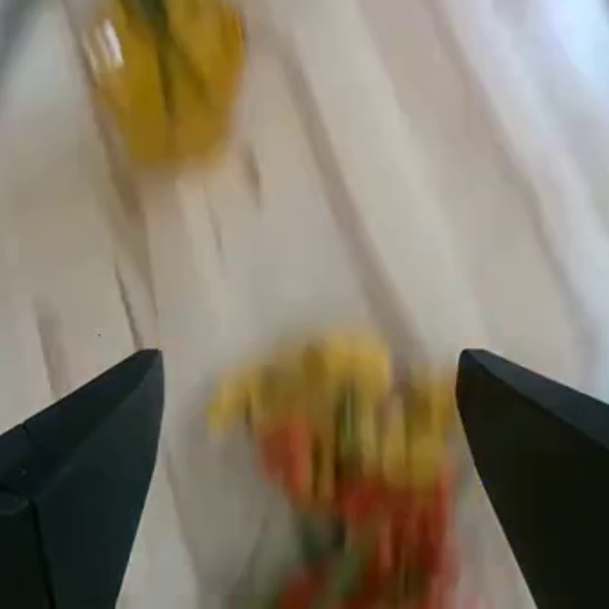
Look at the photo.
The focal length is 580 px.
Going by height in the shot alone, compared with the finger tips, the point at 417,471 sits lower.
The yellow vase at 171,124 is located 0.183 meters from the end effector's fingertips.
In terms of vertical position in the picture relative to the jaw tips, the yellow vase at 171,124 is further up.
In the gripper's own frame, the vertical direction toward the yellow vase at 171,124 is up.
